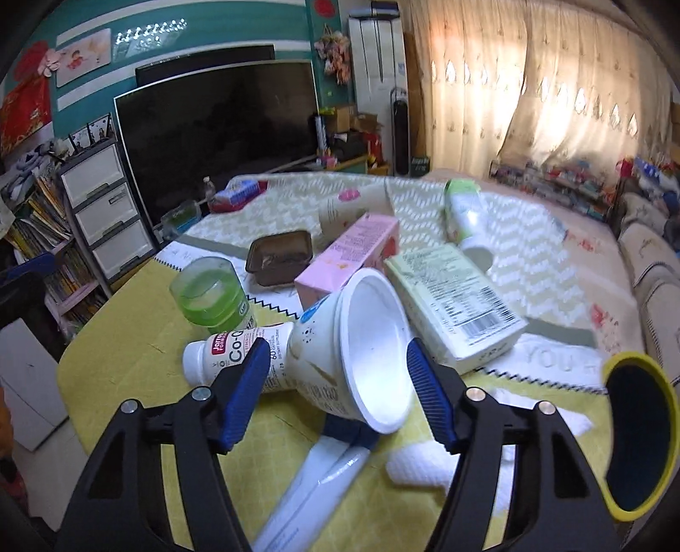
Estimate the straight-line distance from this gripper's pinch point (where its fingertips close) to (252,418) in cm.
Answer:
9.5

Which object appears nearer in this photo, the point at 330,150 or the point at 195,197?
the point at 195,197

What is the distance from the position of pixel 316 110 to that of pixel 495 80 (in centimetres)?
177.5

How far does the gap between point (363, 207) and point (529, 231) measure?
239mm

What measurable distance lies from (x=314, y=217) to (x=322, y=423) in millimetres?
300

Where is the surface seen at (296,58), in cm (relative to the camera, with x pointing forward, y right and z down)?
(163.7, -35.1, -189.0)

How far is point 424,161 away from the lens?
2.410m

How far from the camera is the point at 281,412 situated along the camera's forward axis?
165 millimetres

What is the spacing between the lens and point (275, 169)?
1764 mm

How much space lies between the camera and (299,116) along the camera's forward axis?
1.711 meters

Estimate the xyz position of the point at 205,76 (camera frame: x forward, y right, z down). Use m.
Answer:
(1.063, -0.789, -1.210)

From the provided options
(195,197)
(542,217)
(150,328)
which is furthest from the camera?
(195,197)

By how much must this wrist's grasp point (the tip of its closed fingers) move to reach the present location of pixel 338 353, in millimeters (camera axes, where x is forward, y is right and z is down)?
(-20, -1, -4)

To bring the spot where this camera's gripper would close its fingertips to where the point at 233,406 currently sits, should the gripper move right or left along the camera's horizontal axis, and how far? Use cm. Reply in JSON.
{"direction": "left", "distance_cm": 3.5}

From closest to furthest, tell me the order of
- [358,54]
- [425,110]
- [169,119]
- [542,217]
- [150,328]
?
[150,328]
[542,217]
[169,119]
[358,54]
[425,110]

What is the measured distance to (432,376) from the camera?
0.085 m

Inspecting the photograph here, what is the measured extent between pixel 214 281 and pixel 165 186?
4.793 ft

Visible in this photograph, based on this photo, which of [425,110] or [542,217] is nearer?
[542,217]

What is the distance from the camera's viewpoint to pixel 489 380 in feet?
0.533

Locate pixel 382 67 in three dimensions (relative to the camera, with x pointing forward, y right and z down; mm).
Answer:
(1833, 421, -1968)

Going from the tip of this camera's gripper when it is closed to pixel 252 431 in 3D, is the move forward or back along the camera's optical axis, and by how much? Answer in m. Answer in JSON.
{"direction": "forward", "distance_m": 0.025}

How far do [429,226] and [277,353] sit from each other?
26.6cm

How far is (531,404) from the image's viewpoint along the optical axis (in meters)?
0.127

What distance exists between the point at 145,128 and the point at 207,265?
1.454 meters

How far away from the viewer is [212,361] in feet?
0.504

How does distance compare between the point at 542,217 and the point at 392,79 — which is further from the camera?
the point at 392,79

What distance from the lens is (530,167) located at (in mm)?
1801
